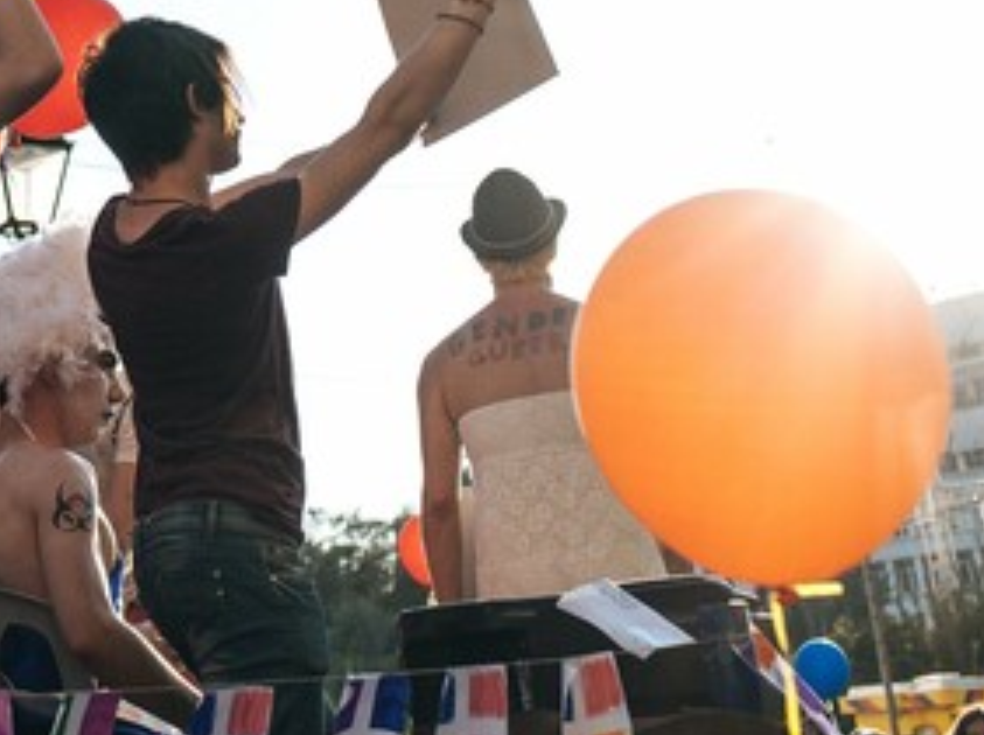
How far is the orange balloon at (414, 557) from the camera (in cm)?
1037.9
